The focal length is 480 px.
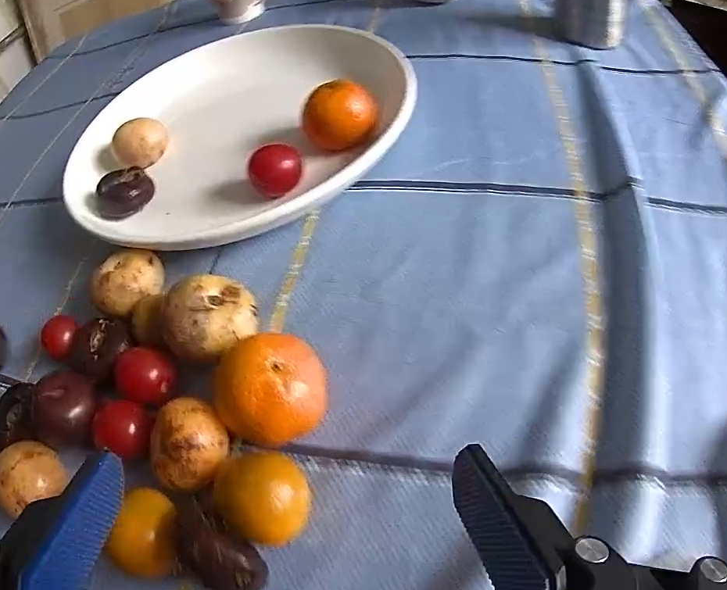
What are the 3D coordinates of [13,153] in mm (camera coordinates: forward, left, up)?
(416, 380, 167)

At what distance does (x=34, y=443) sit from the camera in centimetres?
18.7

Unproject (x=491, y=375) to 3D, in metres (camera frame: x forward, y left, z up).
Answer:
(0.208, -0.058, -0.035)

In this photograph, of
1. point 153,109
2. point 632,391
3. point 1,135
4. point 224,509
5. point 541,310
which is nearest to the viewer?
point 224,509

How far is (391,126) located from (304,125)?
2.31 inches

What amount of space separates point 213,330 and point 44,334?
0.117 meters

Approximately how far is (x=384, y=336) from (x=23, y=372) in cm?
22.3

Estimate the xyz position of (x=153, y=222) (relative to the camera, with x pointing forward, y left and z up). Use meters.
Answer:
(0.282, 0.131, 0.048)

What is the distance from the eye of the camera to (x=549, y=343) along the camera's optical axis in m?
0.213

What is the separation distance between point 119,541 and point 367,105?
0.264 metres

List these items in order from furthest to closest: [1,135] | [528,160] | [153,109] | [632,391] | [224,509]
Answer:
1. [1,135]
2. [153,109]
3. [528,160]
4. [632,391]
5. [224,509]

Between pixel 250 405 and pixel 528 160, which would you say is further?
pixel 528 160

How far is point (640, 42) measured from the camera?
358mm

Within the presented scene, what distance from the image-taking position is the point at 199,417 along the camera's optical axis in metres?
0.182

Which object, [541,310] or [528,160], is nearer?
[541,310]

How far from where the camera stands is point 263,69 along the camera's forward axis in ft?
1.233

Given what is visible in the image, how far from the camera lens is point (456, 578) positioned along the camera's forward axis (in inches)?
6.29

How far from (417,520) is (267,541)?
60 mm

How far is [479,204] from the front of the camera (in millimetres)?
267

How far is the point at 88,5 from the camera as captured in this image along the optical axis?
1111 millimetres

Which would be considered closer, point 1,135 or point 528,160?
point 528,160

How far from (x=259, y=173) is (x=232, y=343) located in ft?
0.341

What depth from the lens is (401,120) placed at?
10.41 inches
